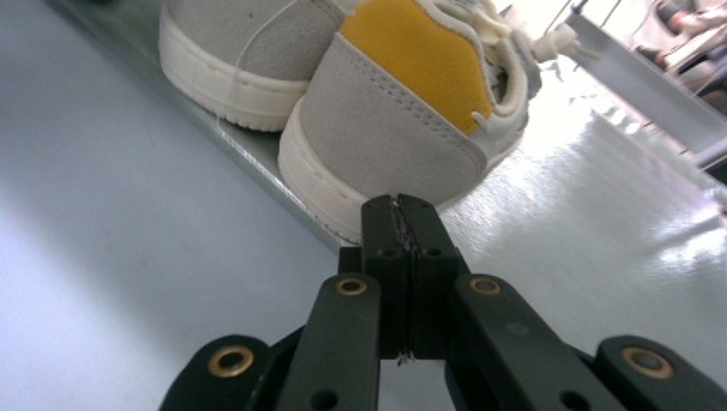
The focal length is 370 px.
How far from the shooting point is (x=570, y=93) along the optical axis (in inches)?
10.74

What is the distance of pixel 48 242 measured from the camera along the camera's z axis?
3.88 inches

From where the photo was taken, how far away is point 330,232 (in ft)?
0.415

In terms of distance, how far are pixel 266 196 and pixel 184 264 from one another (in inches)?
1.41

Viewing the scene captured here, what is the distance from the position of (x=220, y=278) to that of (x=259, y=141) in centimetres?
5.3

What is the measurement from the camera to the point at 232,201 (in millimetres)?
125

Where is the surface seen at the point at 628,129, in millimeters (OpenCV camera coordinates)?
(200, -58, 277)

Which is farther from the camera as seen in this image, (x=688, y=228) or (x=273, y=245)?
(x=688, y=228)

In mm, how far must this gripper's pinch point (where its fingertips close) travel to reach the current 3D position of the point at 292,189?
39

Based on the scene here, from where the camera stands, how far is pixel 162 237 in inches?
4.35

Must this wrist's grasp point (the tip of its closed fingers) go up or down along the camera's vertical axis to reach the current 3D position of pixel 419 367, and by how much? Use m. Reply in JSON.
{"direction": "down", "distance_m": 0.041}

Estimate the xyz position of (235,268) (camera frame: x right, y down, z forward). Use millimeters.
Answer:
(-39, 19, 114)

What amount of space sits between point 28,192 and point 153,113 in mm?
45

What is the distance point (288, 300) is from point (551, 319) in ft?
0.345

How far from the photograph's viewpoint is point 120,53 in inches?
5.49

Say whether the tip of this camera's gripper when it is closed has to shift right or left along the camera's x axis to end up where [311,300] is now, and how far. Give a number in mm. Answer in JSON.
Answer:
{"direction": "left", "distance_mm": 25}

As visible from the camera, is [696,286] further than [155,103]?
Yes

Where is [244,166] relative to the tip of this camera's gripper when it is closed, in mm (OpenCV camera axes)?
(-51, -22, 20)

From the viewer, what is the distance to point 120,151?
0.120 meters

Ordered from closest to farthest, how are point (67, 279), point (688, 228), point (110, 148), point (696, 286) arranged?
point (67, 279)
point (110, 148)
point (696, 286)
point (688, 228)

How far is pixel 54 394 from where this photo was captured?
0.274 ft

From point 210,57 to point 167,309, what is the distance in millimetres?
79

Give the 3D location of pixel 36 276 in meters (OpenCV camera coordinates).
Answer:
(-0.082, 0.018, 0.094)

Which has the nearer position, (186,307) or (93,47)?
(186,307)

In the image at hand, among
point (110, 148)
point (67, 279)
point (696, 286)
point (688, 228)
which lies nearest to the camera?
point (67, 279)

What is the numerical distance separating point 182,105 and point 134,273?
0.064 meters

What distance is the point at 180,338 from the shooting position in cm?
9.8
